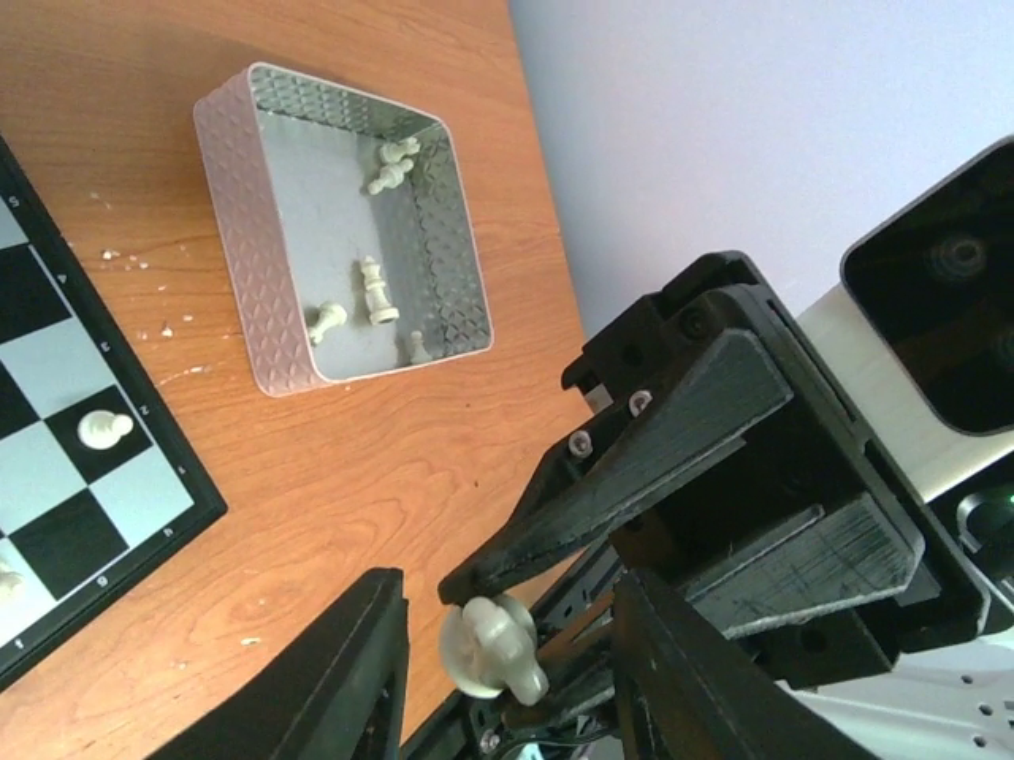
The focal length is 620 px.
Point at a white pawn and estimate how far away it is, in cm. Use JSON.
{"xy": [382, 312], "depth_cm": 40.5}
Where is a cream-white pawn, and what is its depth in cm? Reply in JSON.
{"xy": [100, 428], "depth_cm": 24.9}
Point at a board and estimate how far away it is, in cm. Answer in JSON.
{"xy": [92, 518], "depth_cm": 24.9}
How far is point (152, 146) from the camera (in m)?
0.311
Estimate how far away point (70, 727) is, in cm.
24.5
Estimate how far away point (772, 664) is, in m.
0.154
